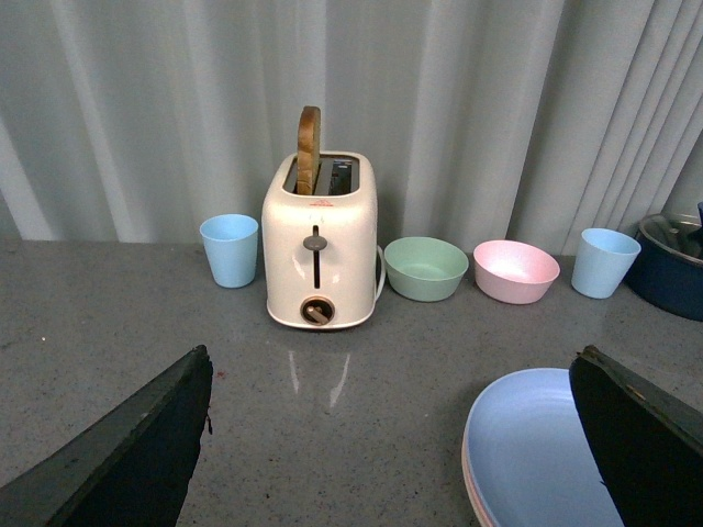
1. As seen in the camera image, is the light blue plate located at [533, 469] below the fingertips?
yes
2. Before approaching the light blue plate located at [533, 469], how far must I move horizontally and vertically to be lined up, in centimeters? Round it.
right 15; down 27
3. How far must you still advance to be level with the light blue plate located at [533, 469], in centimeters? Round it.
17
